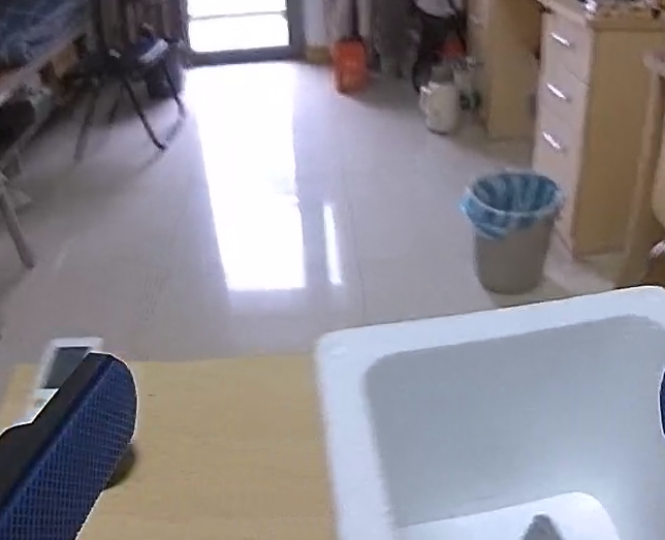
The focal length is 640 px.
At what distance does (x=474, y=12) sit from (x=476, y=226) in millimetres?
1361

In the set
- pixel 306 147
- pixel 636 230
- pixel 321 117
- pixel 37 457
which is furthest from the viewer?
pixel 321 117

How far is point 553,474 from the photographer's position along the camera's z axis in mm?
325

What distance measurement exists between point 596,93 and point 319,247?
3.121ft

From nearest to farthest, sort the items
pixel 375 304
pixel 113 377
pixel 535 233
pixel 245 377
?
1. pixel 113 377
2. pixel 245 377
3. pixel 535 233
4. pixel 375 304

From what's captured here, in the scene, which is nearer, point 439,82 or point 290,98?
point 439,82

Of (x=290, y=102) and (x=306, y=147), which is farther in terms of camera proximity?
(x=290, y=102)

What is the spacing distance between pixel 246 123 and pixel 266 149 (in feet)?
1.06

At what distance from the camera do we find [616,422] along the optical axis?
301 mm

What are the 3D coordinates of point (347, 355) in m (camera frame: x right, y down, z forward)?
(0.006, 0.036, 0.268)

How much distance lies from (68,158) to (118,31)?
74.7cm

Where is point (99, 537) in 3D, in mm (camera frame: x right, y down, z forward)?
(-150, 175, 365)

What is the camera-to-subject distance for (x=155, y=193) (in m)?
2.32

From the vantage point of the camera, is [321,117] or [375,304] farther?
[321,117]

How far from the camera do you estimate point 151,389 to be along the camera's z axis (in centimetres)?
47.8

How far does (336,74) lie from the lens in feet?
10.29

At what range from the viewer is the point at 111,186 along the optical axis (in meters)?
2.38

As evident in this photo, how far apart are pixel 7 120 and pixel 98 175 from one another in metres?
0.62

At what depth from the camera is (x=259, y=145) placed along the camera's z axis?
2.65m

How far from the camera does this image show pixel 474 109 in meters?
2.69

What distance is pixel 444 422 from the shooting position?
0.957 ft

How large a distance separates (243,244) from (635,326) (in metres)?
1.79

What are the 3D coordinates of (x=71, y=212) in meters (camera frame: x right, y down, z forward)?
(-0.970, -0.186, 2.219)
